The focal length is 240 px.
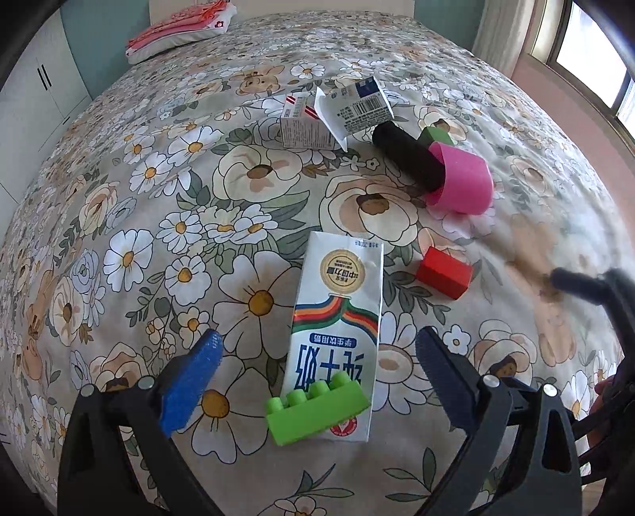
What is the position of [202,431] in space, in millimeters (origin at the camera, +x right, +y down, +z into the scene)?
(-78, 111, 119)

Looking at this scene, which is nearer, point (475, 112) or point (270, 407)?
point (270, 407)

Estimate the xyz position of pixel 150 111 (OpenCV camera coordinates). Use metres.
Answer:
(-0.349, -0.314, 0.332)

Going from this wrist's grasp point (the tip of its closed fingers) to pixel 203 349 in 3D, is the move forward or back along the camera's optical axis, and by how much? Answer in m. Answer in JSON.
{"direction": "back", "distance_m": 0.036}

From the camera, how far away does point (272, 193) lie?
20.6 cm

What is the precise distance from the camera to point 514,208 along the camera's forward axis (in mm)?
204

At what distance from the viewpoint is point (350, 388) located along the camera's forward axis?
0.317ft

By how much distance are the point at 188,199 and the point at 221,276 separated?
0.093 metres

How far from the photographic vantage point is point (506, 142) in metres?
0.267

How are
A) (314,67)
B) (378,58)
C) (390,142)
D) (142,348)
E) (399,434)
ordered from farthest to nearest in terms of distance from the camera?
(378,58), (314,67), (390,142), (142,348), (399,434)

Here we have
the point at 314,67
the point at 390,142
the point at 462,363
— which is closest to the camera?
the point at 462,363

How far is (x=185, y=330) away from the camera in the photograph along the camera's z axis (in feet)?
0.497

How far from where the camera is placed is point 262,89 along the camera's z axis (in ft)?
1.018

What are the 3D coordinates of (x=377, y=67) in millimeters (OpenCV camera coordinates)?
(118, -404, 369)

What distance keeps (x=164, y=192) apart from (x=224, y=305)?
14.5 centimetres

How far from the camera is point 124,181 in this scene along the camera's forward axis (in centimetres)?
22.1

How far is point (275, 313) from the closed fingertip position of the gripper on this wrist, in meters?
0.044

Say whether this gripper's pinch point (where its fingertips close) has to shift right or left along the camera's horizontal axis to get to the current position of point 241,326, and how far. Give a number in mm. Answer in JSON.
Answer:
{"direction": "left", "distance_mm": 54}

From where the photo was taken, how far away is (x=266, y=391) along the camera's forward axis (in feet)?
0.452

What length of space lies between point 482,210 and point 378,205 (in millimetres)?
101

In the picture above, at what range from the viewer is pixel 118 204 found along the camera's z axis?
0.669 feet

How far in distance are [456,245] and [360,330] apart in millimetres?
126

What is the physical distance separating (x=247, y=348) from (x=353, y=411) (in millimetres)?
86

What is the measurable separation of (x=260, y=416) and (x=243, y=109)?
13.62 inches

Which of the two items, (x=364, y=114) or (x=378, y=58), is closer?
(x=364, y=114)

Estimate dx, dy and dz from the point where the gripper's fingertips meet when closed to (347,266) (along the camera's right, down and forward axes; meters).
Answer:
(0.016, -0.033, 0.012)

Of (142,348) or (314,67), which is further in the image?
(314,67)
